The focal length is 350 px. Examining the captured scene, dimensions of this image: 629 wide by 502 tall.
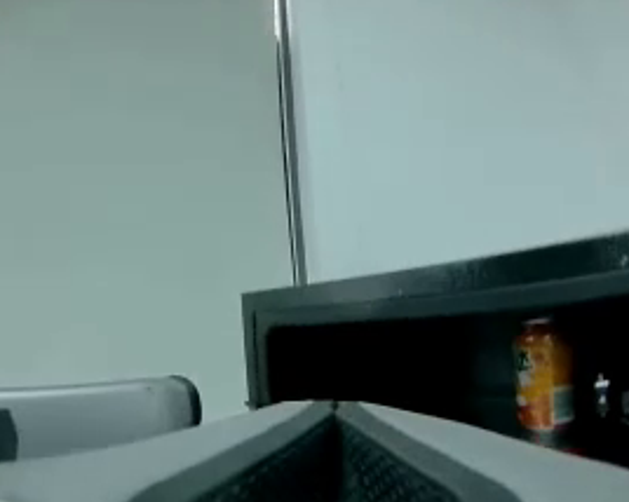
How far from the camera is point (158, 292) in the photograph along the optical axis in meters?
0.894

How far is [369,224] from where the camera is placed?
78.4 centimetres

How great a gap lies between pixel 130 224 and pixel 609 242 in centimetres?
100.0

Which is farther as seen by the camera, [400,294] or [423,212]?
[423,212]

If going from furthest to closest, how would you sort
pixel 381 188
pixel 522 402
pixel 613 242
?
pixel 381 188, pixel 522 402, pixel 613 242

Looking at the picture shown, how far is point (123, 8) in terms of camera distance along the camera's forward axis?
3.228ft

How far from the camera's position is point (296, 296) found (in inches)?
12.01

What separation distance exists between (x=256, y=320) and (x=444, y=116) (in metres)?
0.786

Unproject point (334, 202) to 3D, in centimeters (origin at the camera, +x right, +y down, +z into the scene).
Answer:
(4.4, -10.7, 77.8)

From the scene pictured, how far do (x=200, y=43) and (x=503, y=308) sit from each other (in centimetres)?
117.4

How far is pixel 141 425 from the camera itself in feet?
0.356

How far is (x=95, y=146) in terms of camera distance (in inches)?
36.08

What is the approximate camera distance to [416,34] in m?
0.899

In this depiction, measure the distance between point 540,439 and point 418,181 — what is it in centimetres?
63.3

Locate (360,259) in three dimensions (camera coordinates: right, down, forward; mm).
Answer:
(99, 19, 767)

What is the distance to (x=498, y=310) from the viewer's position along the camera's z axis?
0.633ft

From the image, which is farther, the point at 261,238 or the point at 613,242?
the point at 261,238

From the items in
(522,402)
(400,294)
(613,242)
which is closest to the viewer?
(613,242)

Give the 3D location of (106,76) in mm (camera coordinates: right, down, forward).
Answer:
(-656, -532, 948)

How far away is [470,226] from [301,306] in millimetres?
665

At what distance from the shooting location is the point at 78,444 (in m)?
0.096

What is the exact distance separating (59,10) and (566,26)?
188.4 centimetres
